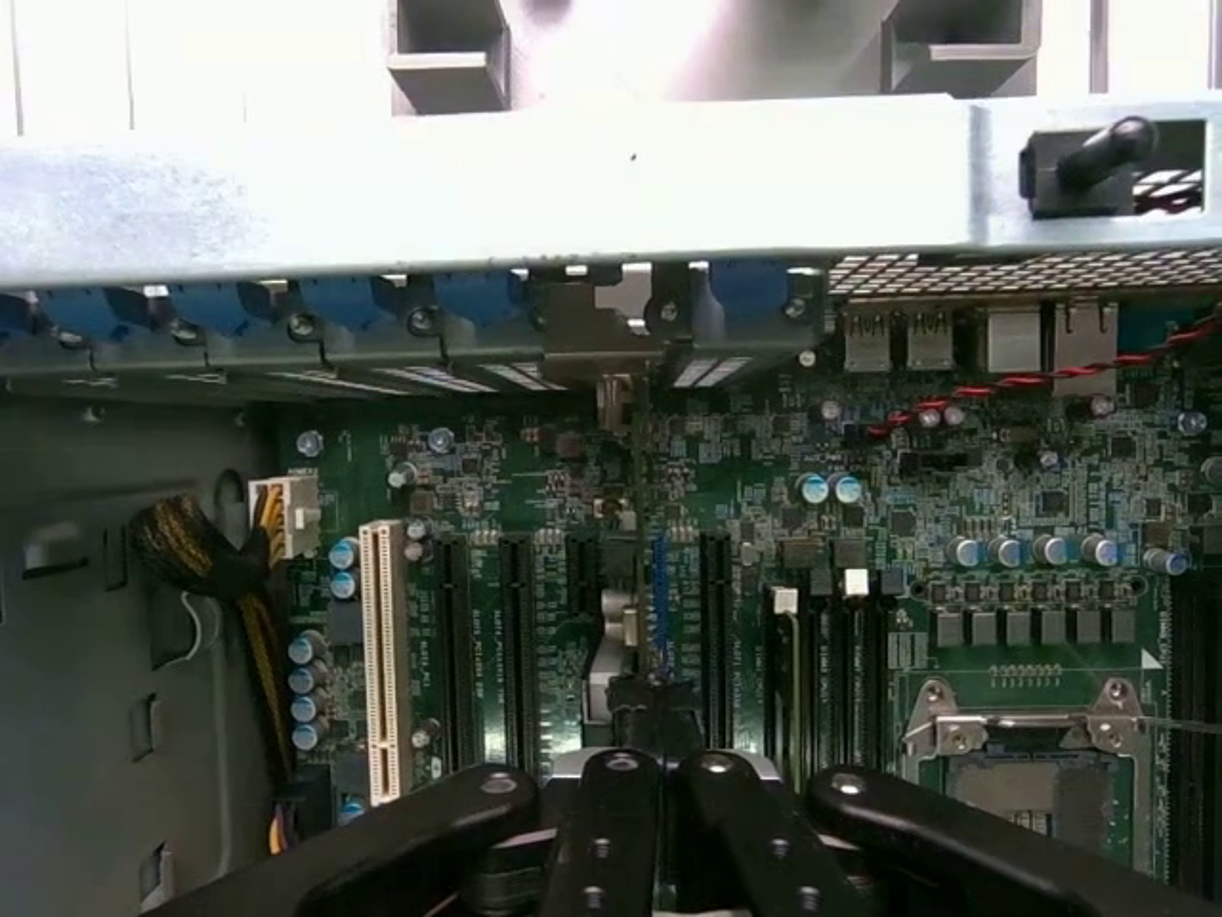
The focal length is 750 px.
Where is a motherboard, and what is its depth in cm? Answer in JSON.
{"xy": [927, 597], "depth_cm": 23.1}
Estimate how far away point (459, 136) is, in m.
0.08
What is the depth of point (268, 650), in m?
0.23
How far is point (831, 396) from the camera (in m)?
0.23
